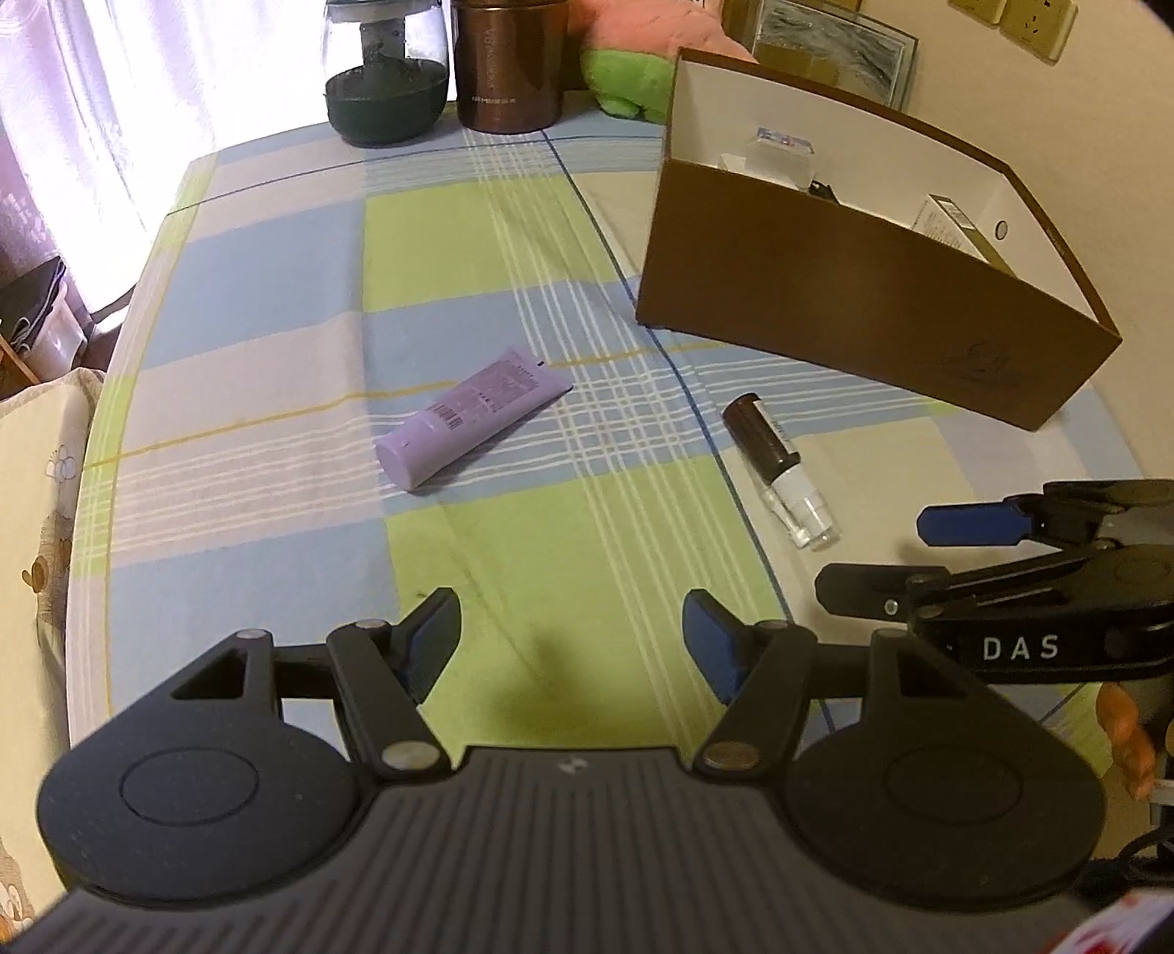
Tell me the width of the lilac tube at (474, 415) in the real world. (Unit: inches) 1.3 in
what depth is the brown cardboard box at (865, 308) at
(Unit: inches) 11.0 in
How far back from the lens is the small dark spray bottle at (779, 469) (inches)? 10.5 in
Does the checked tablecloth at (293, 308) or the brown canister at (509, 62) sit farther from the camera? The brown canister
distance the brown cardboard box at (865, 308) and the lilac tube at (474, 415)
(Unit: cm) 23.0 cm
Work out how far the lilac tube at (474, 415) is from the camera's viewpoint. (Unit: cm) 26.6 cm
